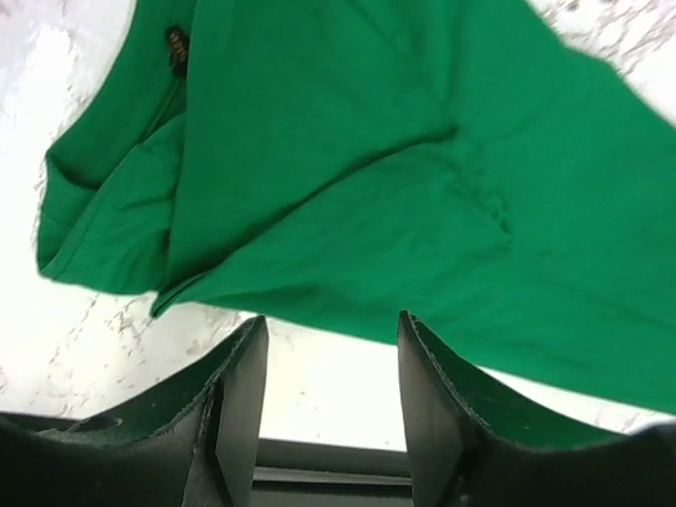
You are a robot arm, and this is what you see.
Operator: Is pixel column 587, row 314 more in the foreground than pixel column 590, row 97? (yes/no)
Robot: no
Operator: Now determine: pixel column 113, row 438 or pixel column 359, row 278, which is farther from the camera?
Robot: pixel column 359, row 278
Operator: Of pixel column 90, row 192 and pixel column 483, row 209, which sits deeper in the scene?
Robot: pixel column 483, row 209
Operator: what is distance of pixel column 264, row 52 to the camera
Use cm. Roughly is fine.
Robot: 22 cm
Operator: How far is pixel column 113, row 438 from pixel column 587, row 314? Use cm. Roughly is fine.
Robot: 35 cm
